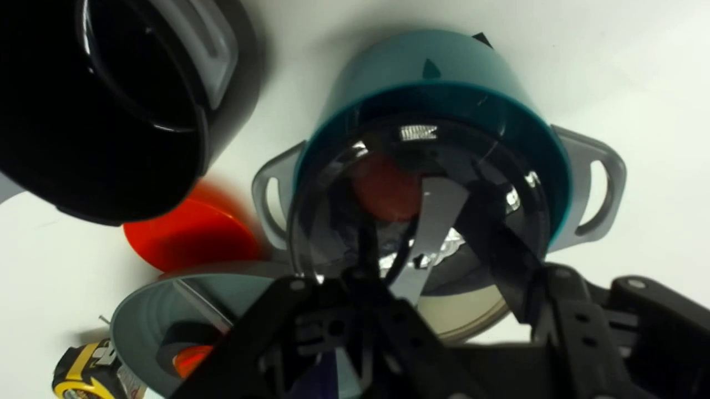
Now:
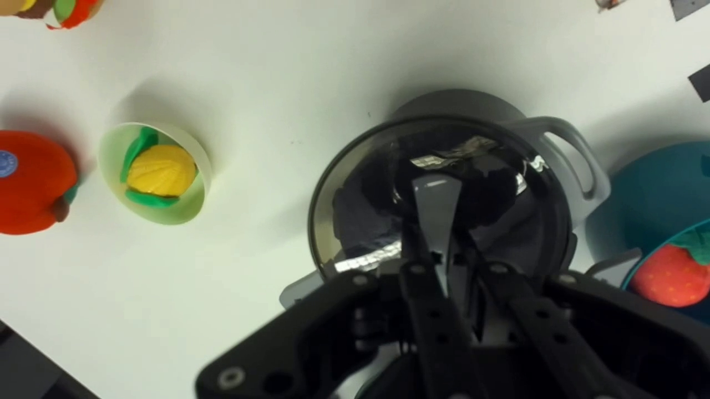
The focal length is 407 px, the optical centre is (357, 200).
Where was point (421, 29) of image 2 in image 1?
out of view
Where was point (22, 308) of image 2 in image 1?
out of view
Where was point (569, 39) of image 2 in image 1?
out of view
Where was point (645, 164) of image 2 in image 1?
[366, 53]
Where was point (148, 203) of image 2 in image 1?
out of view
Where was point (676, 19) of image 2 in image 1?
out of view
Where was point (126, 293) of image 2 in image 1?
out of view
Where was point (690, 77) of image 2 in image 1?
out of view
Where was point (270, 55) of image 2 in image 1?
out of view
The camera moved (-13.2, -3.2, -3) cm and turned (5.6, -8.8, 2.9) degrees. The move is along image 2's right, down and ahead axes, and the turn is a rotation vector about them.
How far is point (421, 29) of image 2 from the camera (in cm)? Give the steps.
Same point in image 1: out of view, so can't triangulate
Depth: about 23.4 cm
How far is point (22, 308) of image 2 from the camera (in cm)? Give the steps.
Same point in image 1: out of view, so can't triangulate
Depth: about 48.1 cm
